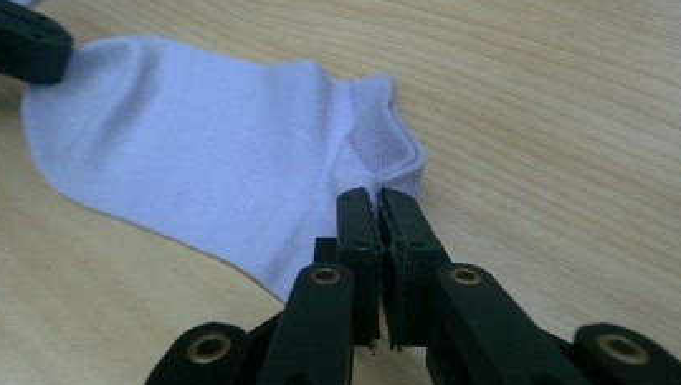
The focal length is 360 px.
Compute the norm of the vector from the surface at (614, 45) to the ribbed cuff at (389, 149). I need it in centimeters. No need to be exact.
11cm.
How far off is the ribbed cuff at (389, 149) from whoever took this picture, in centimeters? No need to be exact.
11cm.
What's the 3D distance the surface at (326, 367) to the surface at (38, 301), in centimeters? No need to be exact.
13cm.
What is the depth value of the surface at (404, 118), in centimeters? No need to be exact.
14cm.
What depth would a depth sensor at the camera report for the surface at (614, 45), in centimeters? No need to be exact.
14cm.
